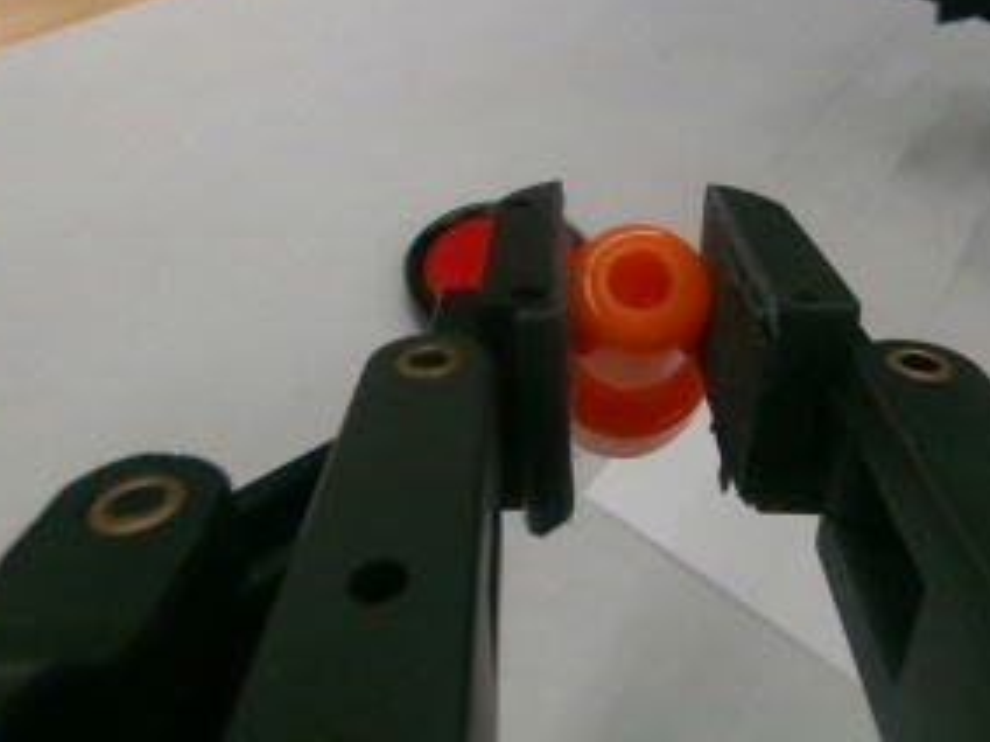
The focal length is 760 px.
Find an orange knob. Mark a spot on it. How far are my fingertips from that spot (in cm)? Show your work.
Where the fingertips would meet: pixel (614, 289), depth: about 10.8 cm
Orange knob: pixel (638, 278), depth: about 10.5 cm
Ahead = object depth - fingertip depth = 10.5 - 10.8 = -0.3 cm
Right of the fingertips: about 0.3 cm
Down from the fingertips: about -0.1 cm
Total distance = sqrt(ahead^2 + right^2 + down^2) = sqrt((-0.3)^2 + 0.3^2 + (-0.1)^2) = 0.4 cm
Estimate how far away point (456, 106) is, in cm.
34.4
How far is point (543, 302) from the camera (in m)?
0.081
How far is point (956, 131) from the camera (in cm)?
38.8
